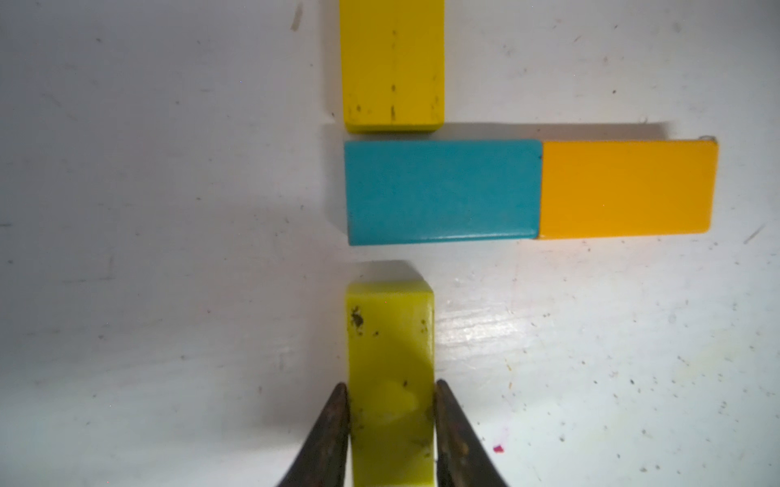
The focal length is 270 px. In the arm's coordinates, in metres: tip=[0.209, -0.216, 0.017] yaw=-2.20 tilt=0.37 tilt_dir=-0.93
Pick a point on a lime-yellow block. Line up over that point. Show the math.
Lime-yellow block: at (390, 328)
Where the gripper would land: (388, 393)
Gap right in the picture ≈ 0.000 m
Gap up in the picture ≈ 0.026 m
Picture right, in the arm's axes = (cos(yaw), sin(yaw)) = (cos(-2.20), sin(-2.20)) = (-0.589, -0.808)
Picture up, in the arm's axes = (-sin(yaw), cos(yaw)) = (0.808, -0.589)
Move = gap right × picture right + gap up × picture up = 0.000 × (-0.589, -0.808) + 0.026 × (0.808, -0.589) = (0.021, -0.015) m
Goal = tip + move = (0.209, -0.216) + (0.021, -0.015) = (0.230, -0.231) m
Distance to move = √(0.021² + (-0.015)²) = 0.026 m
Lined up already (within 0.02 m)? 0.026 ≥ 0.02, so no
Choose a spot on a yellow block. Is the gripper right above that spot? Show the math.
Yellow block: at (391, 63)
Where the gripper would land: (388, 393)
Gap right in the picture ≈ 0.000 m
Gap up in the picture ≈ 0.098 m
Picture right, in the arm's axes = (cos(yaw), sin(yaw)) = (cos(-2.20), sin(-2.20)) = (-0.589, -0.808)
Picture up, in the arm's axes = (-sin(yaw), cos(yaw)) = (0.808, -0.589)
Move = gap right × picture right + gap up × picture up = 0.000 × (-0.589, -0.808) + 0.098 × (0.808, -0.589) = (0.079, -0.058) m
Goal = tip + move = (0.209, -0.216) + (0.079, -0.058) = (0.288, -0.274) m
Distance to move = √(0.079² + (-0.058)²) = 0.098 m
Lined up (within 0.02 m)? 0.098 ≥ 0.02, so no
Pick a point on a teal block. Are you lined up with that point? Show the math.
Teal block: at (441, 191)
Where the gripper would land: (388, 393)
Gap right in the picture ≈ 0.015 m
Gap up in the picture ≈ 0.064 m
Picture right, in the arm's axes = (cos(yaw), sin(yaw)) = (cos(-2.20), sin(-2.20)) = (-0.589, -0.808)
Picture up, in the arm's axes = (-sin(yaw), cos(yaw)) = (0.808, -0.589)
Move = gap right × picture right + gap up × picture up = 0.015 × (-0.589, -0.808) + 0.064 × (0.808, -0.589) = (0.043, -0.050) m
Goal = tip + move = (0.209, -0.216) + (0.043, -0.050) = (0.252, -0.266) m
Distance to move = √(0.043² + (-0.050)²) = 0.066 m
Lined up (within 0.02 m)? 0.066 ≥ 0.02, so no
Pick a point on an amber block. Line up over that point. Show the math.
Amber block: at (626, 189)
Where the gripper would land: (388, 393)
Gap right in the picture ≈ 0.074 m
Gap up in the picture ≈ 0.065 m
Picture right, in the arm's axes = (cos(yaw), sin(yaw)) = (cos(-2.20), sin(-2.20)) = (-0.589, -0.808)
Picture up, in the arm's axes = (-sin(yaw), cos(yaw)) = (0.808, -0.589)
Move = gap right × picture right + gap up × picture up = 0.074 × (-0.589, -0.808) + 0.065 × (0.808, -0.589) = (0.009, -0.098) m
Goal = tip + move = (0.209, -0.216) + (0.009, -0.098) = (0.218, -0.314) m
Distance to move = √(0.009² + (-0.098)²) = 0.098 m
Lined up already (within 0.02 m)? 0.098 ≥ 0.02, so no
